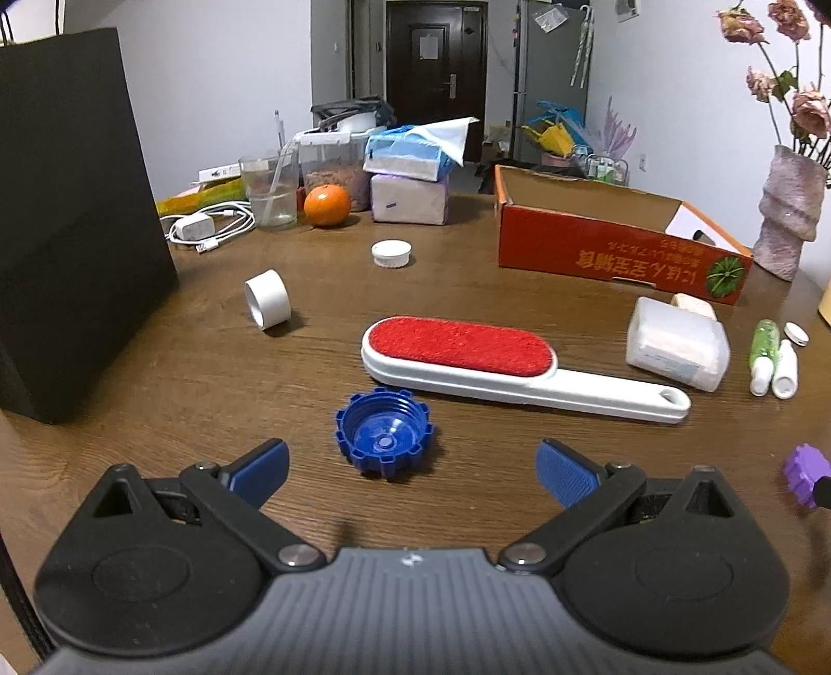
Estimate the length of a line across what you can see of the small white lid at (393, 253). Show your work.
Real span ≈ 4.0 cm
Edges: (372, 253), (410, 253)
Span in the image = 410 − 372 = 38 px
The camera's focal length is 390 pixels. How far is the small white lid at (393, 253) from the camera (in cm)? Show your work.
Depth = focal length × real span ÷ span in the image = 390 × 4.0 ÷ 38 = 41.1 cm
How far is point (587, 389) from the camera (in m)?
0.227
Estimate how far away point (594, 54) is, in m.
1.974
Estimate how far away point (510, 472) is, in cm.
20.5
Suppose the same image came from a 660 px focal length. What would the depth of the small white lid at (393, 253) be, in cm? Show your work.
Depth = focal length × real span ÷ span in the image = 660 × 4.0 ÷ 38 = 69.5 cm
